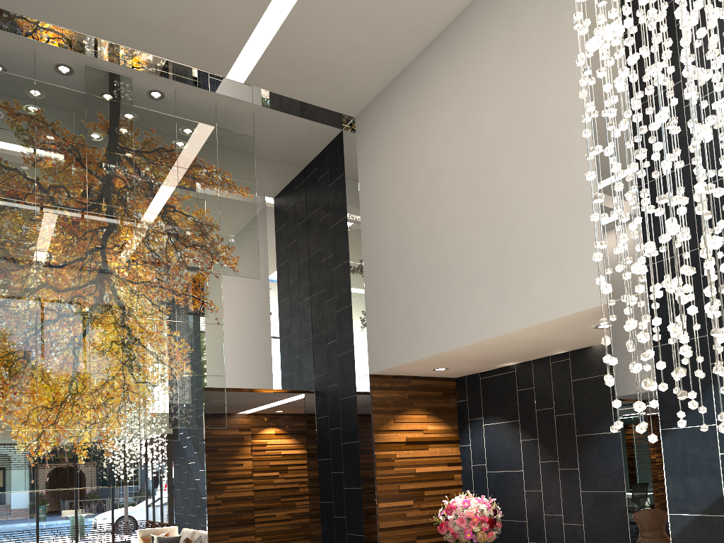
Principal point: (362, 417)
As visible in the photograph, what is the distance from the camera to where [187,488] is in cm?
720

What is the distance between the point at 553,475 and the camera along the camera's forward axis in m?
6.44

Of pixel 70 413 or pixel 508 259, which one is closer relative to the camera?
pixel 508 259

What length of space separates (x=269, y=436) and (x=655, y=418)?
7.80 meters

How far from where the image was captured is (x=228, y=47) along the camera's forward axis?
605 centimetres

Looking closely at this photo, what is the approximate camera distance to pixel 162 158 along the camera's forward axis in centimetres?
650

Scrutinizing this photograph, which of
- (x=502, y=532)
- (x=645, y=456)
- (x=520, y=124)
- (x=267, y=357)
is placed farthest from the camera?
(x=267, y=357)

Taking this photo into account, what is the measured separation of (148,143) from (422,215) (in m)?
2.99

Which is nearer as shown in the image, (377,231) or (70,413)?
(70,413)

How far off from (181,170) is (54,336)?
7.52ft

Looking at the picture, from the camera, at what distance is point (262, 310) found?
7.95 meters

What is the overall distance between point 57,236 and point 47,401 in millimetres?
1603

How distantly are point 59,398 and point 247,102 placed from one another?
3937mm

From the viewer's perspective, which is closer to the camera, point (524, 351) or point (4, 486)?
point (4, 486)

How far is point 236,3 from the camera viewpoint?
5495 mm

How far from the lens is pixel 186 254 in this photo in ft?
21.4

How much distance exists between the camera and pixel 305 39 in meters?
6.00

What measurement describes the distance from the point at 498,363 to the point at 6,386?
193 inches

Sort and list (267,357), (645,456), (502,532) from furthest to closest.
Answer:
(267,357) → (502,532) → (645,456)

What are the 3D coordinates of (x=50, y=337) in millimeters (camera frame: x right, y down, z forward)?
(-2937, -758, 5749)

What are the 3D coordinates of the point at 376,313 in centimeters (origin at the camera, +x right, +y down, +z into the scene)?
(17, -119, 696)

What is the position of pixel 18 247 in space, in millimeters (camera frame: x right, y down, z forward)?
(-3199, -1586, 5682)

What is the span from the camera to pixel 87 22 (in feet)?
18.4
